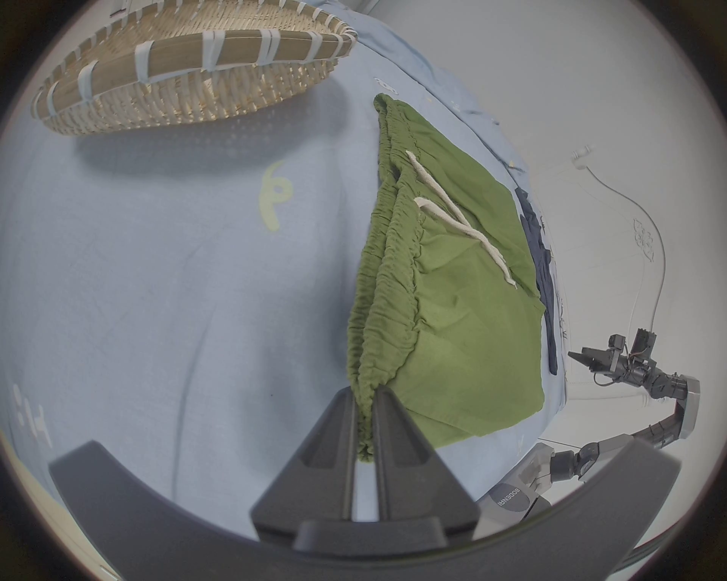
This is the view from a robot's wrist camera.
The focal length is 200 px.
Looking through the camera, the surface at column 493, row 188 is about 0.209 m away.
In this photo, of the surface at column 312, row 280 and the surface at column 495, row 195, the more distant one is the surface at column 495, row 195.
Of the pair the surface at column 297, row 223 and the surface at column 479, row 227, the one farther out is the surface at column 479, row 227.
Straight-line distance, the surface at column 479, row 227 to the surface at column 297, row 223: 0.200 m.
Of the surface at column 330, row 241 and the surface at column 319, row 398, the one sitting further away is the surface at column 330, row 241.
